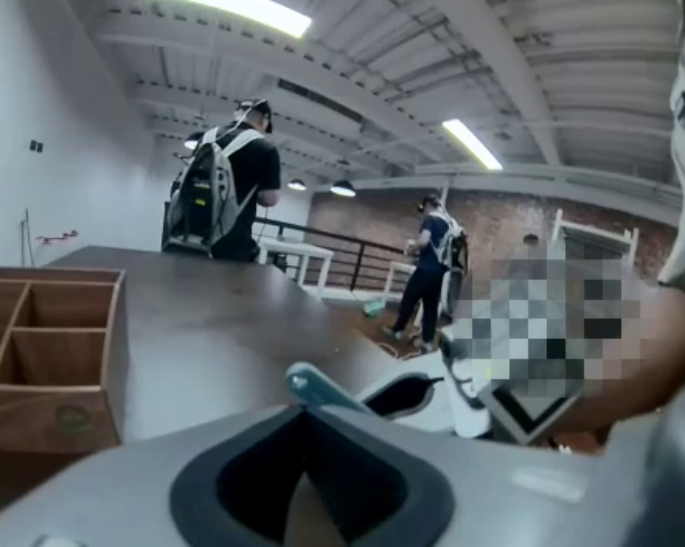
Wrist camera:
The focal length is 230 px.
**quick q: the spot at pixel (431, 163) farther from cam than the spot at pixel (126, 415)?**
yep

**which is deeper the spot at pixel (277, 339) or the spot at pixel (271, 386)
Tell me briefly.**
Probably the spot at pixel (277, 339).

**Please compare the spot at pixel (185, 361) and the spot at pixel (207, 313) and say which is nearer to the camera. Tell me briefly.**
Closer: the spot at pixel (185, 361)

